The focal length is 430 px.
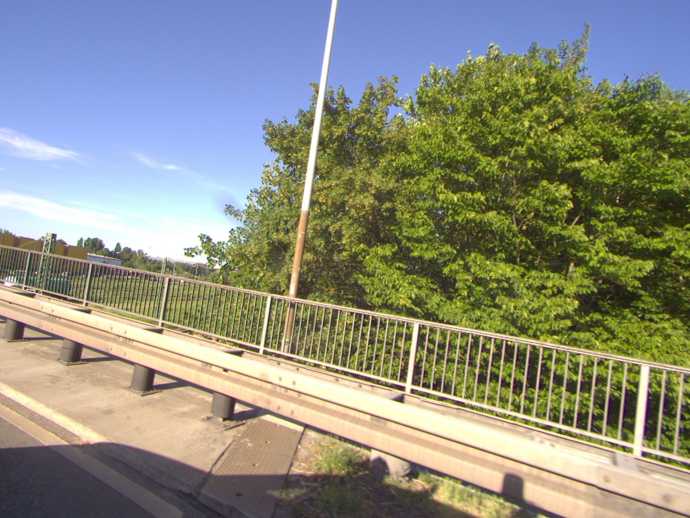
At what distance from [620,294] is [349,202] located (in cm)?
808

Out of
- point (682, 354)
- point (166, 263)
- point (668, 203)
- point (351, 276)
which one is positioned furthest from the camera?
point (166, 263)

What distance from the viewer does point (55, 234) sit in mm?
23398

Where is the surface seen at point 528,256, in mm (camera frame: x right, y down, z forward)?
(3834, -51, 9053)

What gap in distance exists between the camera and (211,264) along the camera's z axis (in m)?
13.1

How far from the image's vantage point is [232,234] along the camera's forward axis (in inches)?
511

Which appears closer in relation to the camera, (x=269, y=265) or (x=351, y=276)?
(x=269, y=265)

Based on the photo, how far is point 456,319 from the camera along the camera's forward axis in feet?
26.5

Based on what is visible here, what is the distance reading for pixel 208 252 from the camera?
1286 centimetres

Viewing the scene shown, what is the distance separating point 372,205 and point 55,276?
7855mm

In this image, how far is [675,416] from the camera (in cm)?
817

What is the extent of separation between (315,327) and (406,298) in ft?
6.57

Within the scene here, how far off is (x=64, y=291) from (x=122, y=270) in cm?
189

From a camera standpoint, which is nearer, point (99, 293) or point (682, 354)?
point (682, 354)

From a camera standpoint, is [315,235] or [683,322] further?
[683,322]

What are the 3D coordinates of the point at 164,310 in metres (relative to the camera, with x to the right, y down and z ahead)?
(-3.40, 0.93, 7.90)

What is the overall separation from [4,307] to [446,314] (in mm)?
6060

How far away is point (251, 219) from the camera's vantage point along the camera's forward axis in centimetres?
1322

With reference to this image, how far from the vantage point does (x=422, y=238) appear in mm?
7409

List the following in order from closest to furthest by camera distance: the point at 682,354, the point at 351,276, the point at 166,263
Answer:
the point at 682,354 → the point at 351,276 → the point at 166,263

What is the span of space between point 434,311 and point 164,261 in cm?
7449

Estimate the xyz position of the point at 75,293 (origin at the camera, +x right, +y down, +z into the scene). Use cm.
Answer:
(-599, 74, 925)

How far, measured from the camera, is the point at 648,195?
8.73 m
